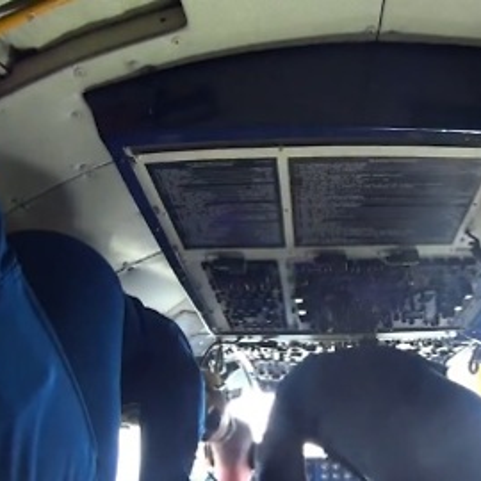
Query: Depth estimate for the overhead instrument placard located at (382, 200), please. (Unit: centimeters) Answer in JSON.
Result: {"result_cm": 248.9}
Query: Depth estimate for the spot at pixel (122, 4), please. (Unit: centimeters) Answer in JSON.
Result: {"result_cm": 227.6}
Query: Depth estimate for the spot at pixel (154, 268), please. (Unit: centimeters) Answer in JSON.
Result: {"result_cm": 293.7}
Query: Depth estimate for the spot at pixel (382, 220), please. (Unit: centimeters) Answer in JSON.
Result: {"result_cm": 255.1}
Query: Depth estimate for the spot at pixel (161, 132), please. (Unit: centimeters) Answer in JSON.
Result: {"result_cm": 233.1}
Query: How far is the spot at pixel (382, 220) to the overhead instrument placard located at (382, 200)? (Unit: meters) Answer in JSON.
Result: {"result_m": 0.072}
